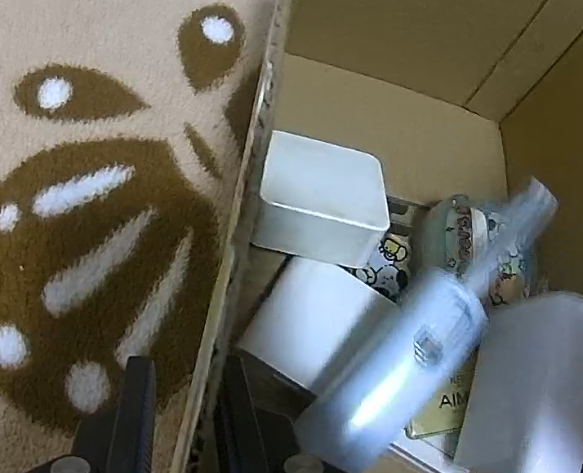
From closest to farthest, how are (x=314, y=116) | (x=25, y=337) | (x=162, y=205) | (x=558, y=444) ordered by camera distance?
(x=558, y=444) < (x=25, y=337) < (x=162, y=205) < (x=314, y=116)

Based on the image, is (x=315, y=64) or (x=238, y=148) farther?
(x=315, y=64)

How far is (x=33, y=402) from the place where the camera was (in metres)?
0.161

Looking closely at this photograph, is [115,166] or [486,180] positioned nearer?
[115,166]

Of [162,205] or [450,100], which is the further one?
[450,100]

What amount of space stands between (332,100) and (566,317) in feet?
0.486

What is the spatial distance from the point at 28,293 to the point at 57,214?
35 millimetres

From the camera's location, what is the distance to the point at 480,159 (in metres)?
0.252

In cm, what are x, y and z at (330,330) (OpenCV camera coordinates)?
(1.5, 3.5, 18.6)

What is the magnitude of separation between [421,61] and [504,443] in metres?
0.177

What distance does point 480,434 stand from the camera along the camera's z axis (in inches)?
6.48

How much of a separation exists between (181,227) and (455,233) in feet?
0.367

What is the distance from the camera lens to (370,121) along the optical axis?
24.2cm

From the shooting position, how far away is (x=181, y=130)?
21.7 centimetres

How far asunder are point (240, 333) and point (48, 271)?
79 millimetres

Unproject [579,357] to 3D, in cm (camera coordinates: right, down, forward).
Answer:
(9.9, 3.9, 14.7)

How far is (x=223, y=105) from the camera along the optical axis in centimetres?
22.7

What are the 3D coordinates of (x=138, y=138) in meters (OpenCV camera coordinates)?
(-0.066, -0.044, 0.211)

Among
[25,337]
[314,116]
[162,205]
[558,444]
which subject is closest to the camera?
[558,444]

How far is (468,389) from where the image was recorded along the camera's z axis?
0.185 metres

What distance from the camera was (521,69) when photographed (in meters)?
0.226

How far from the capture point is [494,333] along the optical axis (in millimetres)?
174

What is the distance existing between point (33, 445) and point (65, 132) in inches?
5.31
